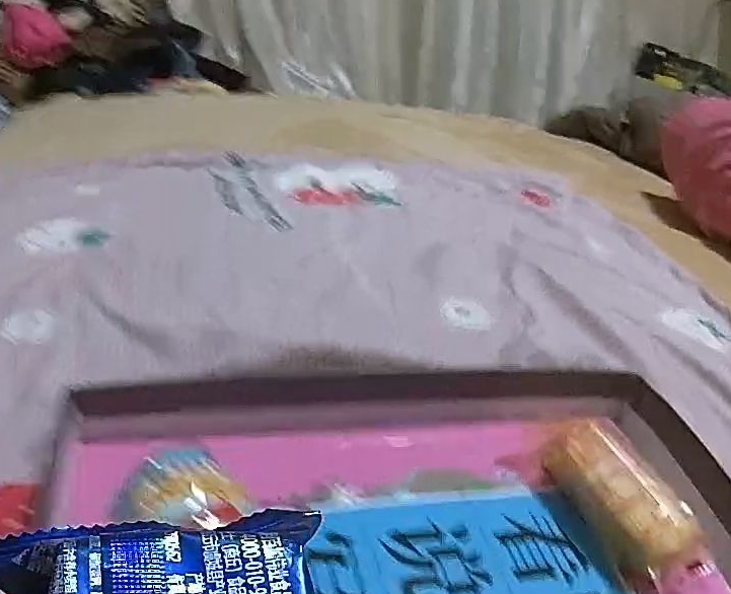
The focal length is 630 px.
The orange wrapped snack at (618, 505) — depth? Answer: 243 mm
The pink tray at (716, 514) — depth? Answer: 265 mm
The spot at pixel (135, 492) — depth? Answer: 181 mm
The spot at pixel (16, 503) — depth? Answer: 213 mm
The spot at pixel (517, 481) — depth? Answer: 278 mm
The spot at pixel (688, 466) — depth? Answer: 291 mm
